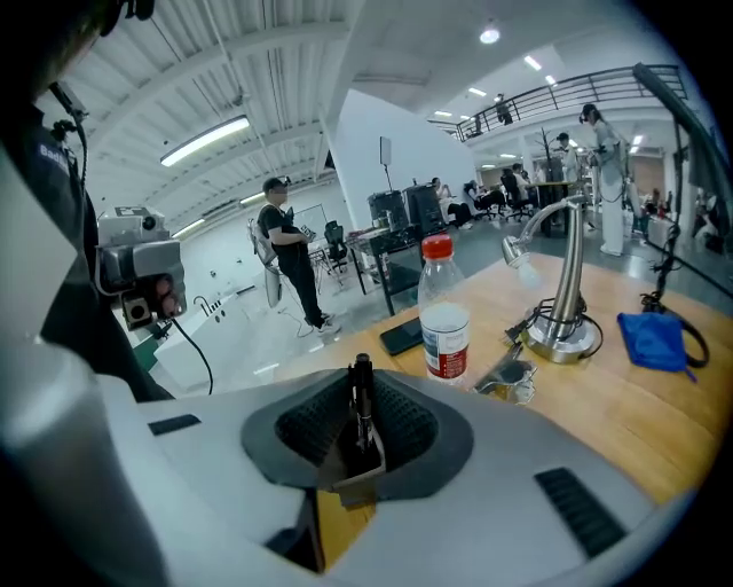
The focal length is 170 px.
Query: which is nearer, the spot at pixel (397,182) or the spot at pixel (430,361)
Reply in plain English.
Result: The spot at pixel (430,361) is nearer the lens.
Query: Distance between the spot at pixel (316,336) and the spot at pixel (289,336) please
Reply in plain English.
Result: About 0.47 metres apart.
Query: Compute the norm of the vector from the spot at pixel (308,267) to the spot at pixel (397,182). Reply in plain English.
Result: Looks like 2.43 metres.
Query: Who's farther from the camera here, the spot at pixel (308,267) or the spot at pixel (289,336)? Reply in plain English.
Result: The spot at pixel (289,336), it's more distant.
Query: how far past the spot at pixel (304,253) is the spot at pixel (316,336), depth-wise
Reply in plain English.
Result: Just about 0.34 metres.
